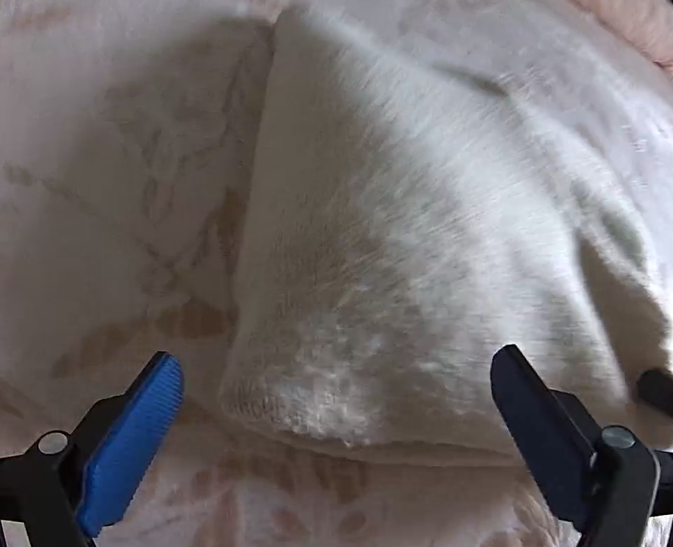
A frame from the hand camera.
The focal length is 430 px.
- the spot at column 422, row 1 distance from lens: 388 millimetres
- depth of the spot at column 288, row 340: 132 millimetres
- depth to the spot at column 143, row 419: 88 millimetres
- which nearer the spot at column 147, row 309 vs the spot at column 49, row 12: the spot at column 147, row 309
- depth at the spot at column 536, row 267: 168 millimetres
